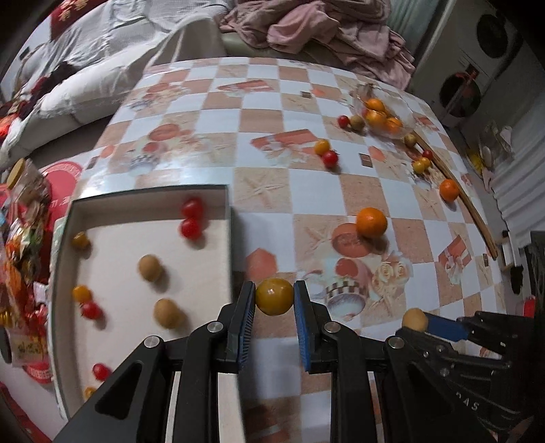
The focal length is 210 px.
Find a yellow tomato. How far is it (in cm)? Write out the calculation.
Position in the image: (274, 295)
Edges: (274, 277), (274, 316)
Size in pixels = 316 - 277 = 39 px
Actual size ≈ 2.2 cm
Depth = focal length · actual size / size in pixels = 210 · 2.2 / 39 = 11.8 cm
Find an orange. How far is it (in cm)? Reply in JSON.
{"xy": [371, 222], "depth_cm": 20.3}
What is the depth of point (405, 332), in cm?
13.6
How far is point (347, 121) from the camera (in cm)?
28.9
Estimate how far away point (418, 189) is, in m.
0.272
